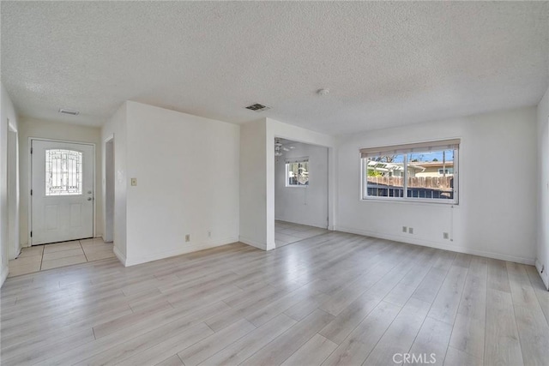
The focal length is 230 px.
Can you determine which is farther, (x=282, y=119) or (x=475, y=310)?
(x=282, y=119)

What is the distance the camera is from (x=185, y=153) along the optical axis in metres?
4.09

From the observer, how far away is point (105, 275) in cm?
310

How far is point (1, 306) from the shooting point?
7.60ft

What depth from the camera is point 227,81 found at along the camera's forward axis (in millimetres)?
2758

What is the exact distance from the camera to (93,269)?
10.8ft

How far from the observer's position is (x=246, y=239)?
473cm

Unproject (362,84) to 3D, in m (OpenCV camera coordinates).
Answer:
(1.07, -1.20, 2.80)

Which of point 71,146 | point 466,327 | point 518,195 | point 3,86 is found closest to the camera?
point 466,327

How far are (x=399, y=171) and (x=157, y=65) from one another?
4.88m

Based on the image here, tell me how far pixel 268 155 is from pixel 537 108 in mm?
4212

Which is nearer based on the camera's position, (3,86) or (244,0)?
(244,0)

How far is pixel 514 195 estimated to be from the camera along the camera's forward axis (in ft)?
12.1

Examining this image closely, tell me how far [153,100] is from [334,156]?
4203mm

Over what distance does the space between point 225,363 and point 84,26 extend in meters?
2.72

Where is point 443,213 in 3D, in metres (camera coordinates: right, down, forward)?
(3.19, 0.57, 4.35)

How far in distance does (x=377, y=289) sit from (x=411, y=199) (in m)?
2.84

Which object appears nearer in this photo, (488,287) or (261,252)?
(488,287)

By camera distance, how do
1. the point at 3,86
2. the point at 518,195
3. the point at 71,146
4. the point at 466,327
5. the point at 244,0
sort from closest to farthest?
the point at 244,0
the point at 466,327
the point at 3,86
the point at 518,195
the point at 71,146

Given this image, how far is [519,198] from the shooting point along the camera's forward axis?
144 inches

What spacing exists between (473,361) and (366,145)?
4.35m

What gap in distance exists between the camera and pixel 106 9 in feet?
5.24

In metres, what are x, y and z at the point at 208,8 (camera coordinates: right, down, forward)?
(-0.45, -1.21, 1.58)
